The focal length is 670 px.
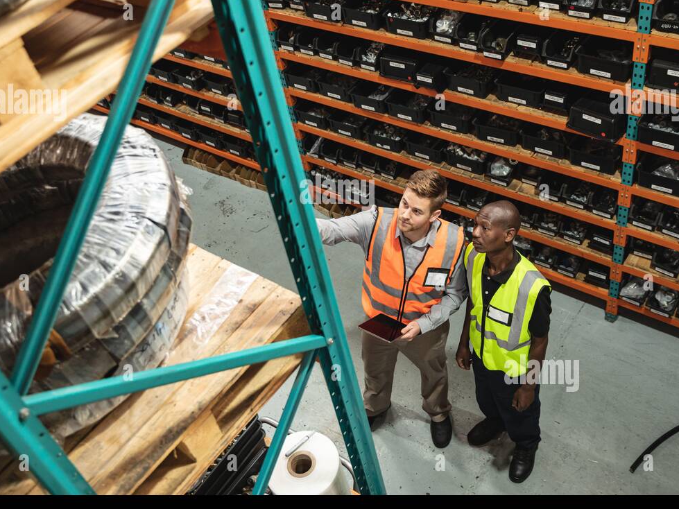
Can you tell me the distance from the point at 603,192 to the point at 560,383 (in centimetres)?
149

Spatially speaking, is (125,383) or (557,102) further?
(557,102)

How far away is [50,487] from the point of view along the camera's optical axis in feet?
5.35

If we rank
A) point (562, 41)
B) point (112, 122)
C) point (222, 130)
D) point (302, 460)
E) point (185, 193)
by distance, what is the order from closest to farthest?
point (112, 122) < point (185, 193) < point (302, 460) < point (562, 41) < point (222, 130)

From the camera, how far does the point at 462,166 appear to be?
556 centimetres

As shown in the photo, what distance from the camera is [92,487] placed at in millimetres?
1932

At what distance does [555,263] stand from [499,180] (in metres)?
0.85

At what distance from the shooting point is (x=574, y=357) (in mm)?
5210

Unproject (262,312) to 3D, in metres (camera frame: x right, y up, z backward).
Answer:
(-0.28, -0.21, -2.46)

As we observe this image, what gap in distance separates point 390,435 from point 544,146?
2438 mm

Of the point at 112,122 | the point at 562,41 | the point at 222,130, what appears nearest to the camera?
the point at 112,122

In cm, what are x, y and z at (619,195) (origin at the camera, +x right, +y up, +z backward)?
(202, 43, -484)

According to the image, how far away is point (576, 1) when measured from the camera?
4239 millimetres

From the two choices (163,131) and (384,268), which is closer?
(384,268)

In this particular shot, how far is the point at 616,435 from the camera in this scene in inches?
185

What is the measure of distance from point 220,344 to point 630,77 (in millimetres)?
3355

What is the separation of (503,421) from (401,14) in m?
3.12

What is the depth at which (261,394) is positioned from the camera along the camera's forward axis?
243 cm

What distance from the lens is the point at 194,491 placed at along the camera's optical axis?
3067 millimetres

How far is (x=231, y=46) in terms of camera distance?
1.78 metres

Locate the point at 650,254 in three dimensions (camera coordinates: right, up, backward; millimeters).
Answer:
(2373, 5, -5142)

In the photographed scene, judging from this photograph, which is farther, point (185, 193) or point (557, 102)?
point (557, 102)
